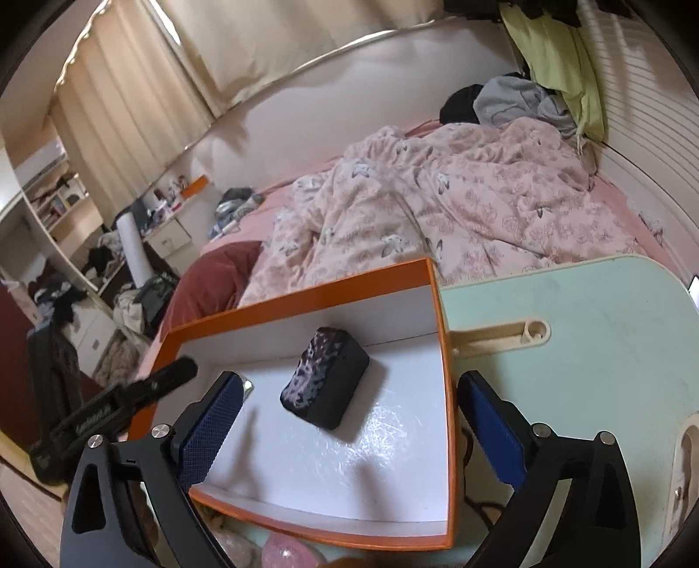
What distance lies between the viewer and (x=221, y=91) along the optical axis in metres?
1.021

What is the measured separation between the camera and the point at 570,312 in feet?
0.443

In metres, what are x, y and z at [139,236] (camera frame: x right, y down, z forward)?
(-1.417, -0.412, 1.383)

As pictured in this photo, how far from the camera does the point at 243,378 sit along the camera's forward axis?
0.220 meters

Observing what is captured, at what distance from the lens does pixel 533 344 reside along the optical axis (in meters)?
0.138

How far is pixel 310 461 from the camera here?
14.9 centimetres

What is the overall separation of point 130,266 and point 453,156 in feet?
6.300

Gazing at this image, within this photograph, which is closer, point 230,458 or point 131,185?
point 230,458

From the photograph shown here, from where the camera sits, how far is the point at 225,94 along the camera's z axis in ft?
3.420

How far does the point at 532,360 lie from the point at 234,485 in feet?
0.738

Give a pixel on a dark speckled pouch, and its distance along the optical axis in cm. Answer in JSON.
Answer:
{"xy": [325, 378], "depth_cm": 14.8}

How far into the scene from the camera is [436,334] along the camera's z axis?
16.8 cm

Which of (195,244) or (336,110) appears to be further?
(195,244)

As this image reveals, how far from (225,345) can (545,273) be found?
10.54 inches

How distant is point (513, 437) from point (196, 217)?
1685 millimetres

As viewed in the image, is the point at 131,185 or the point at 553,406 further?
the point at 131,185

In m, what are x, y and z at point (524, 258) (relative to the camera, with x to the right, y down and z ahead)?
(0.330, -0.072, 0.424)

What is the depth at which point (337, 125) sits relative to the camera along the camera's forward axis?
117.3cm
